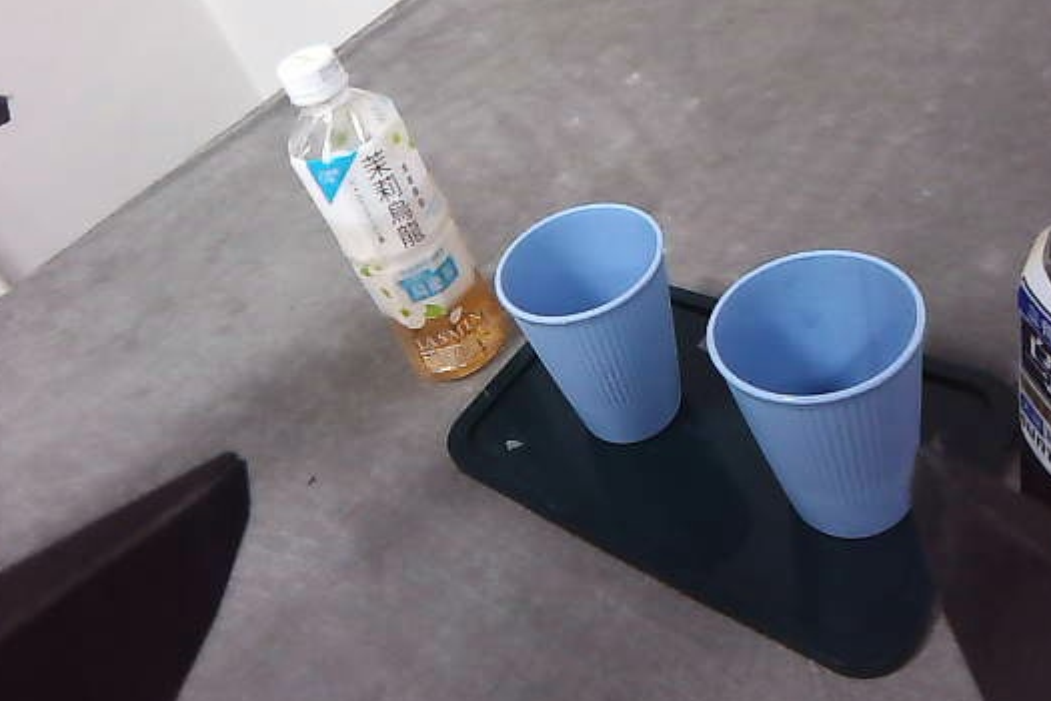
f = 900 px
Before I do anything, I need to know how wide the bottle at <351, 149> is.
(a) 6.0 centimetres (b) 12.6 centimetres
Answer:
a
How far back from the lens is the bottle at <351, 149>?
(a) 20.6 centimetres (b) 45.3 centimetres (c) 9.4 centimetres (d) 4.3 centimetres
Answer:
b
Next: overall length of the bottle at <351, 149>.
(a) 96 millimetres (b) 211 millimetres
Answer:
b
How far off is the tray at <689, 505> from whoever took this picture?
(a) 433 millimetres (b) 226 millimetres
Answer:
a
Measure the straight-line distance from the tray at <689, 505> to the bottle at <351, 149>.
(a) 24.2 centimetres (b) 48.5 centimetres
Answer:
a
